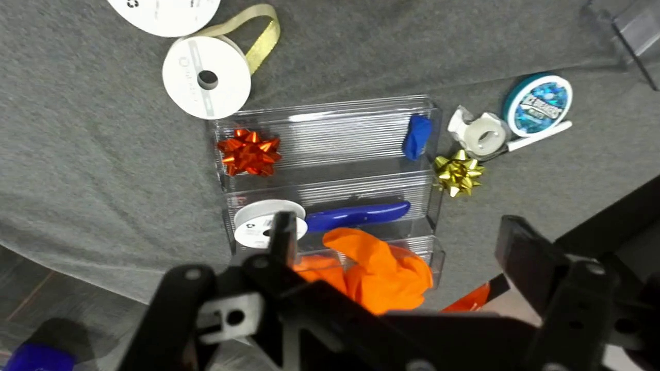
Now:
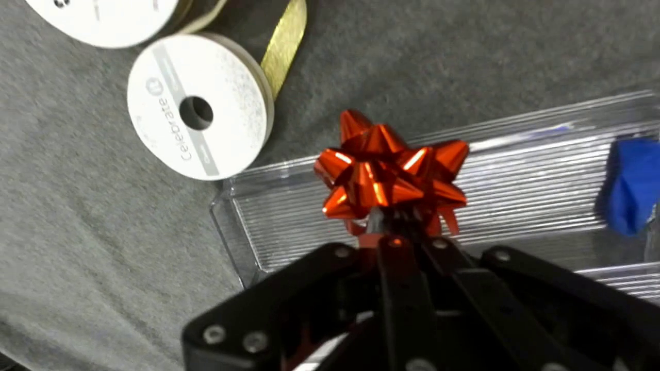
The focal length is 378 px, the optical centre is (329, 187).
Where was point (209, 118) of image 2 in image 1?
[215, 83]
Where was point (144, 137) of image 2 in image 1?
[167, 89]
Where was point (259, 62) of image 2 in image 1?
[245, 55]
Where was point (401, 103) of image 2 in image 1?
[320, 87]
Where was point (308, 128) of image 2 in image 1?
[268, 93]
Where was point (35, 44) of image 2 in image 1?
[89, 17]
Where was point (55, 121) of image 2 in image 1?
[90, 69]
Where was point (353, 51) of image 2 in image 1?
[299, 57]
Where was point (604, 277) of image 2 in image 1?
[402, 180]
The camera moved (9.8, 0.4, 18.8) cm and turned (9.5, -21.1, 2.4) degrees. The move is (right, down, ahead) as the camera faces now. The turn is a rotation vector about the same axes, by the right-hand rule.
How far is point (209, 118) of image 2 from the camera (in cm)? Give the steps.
Same point in image 1: (215, 83)
Lens distortion: small
Without the rotation = (215, 83) rotated by (-9.5, 21.1, -2.4) degrees = (356, 153)
Parallax in x = 356 - 209 = 147 px
Pixels from centre = 356 - 329 = 27 px
Depth = (focal length × move right - pixels from centre × move ahead) / parallax = (378 × 9.8 - 27 × 18.8) / 147 = (3704.4 - 507.6) / 147 = 3196.8 / 147 = 21.7 cm
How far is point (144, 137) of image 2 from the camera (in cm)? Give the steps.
Same point in image 1: (167, 89)
Lens distortion: small
Without the rotation = (167, 89) rotated by (-9.5, 21.1, -2.4) degrees = (315, 163)
Parallax in x = 315 - 144 = 171 px
Pixels from centre = 315 - 329 = -14 px
Depth = (focal length × move right - pixels from centre × move ahead) / parallax = (378 × 9.8 - (-14) × 18.8) / 171 = (3704.4 - (-263.2)) / 171 = 3967.6 / 171 = 23.2 cm
